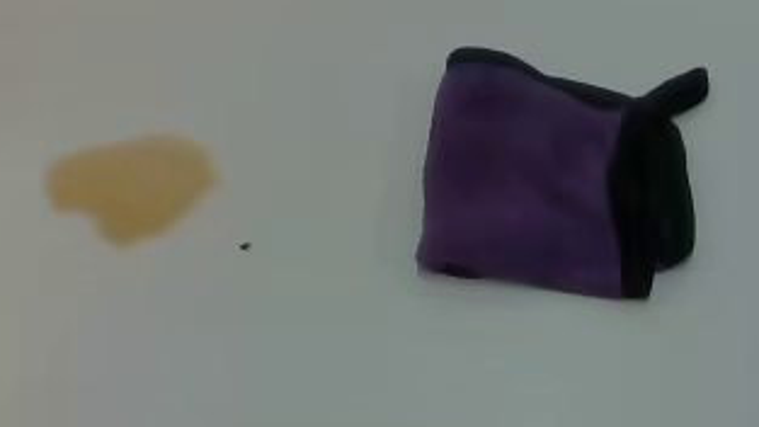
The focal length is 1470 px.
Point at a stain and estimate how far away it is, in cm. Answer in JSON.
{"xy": [137, 188], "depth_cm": 61.4}
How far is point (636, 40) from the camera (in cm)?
66.8
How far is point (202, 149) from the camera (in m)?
0.626
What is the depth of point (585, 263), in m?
0.588
